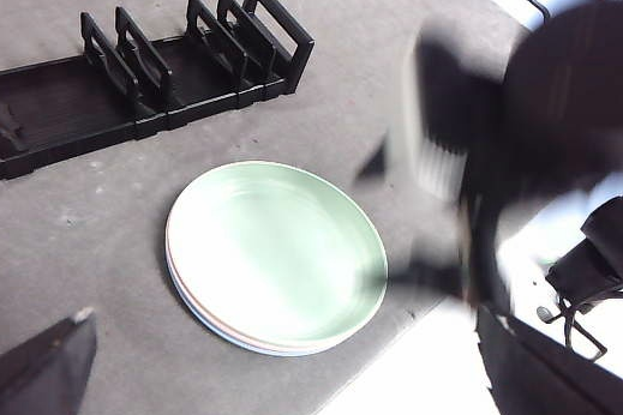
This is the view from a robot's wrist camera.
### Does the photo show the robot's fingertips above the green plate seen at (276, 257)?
no

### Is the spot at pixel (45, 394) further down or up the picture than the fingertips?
down

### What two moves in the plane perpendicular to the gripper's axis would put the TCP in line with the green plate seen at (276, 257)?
left by 1.1 centimetres, then down by 17.0 centimetres

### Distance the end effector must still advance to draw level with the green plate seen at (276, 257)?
35.9 centimetres

